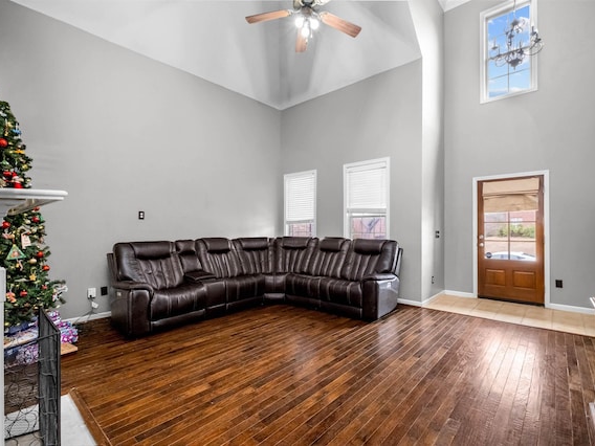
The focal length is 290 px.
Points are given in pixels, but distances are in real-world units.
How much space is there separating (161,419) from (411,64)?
18.1 feet

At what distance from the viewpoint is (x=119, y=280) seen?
381cm

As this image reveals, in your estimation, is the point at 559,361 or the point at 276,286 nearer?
the point at 559,361

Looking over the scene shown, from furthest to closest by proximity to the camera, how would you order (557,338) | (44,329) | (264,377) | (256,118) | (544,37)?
1. (256,118)
2. (544,37)
3. (557,338)
4. (264,377)
5. (44,329)

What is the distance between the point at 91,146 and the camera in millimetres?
4168

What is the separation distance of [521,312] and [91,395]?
5.15 m

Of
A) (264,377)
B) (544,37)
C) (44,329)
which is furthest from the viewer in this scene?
(544,37)

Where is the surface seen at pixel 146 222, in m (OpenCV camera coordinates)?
(-2.33, -0.01, 4.66)

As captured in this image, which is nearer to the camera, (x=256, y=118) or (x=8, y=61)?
(x=8, y=61)

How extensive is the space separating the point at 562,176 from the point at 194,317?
18.5ft

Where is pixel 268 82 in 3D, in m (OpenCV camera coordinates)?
(-0.59, -2.95, 6.17)

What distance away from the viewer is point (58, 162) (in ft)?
12.8

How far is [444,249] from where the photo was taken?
5.31 m

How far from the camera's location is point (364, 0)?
446cm

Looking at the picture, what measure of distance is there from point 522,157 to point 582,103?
38.7 inches

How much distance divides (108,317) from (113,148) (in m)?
2.41

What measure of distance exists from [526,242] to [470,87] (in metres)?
2.83

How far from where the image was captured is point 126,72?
4.48 metres

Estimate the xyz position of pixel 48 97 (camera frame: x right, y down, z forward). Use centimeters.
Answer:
(-310, -157, 384)

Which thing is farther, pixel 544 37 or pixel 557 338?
pixel 544 37

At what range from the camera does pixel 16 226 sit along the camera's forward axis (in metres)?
3.10

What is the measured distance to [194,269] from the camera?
14.9 feet

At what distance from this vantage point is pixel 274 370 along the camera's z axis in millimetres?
2639
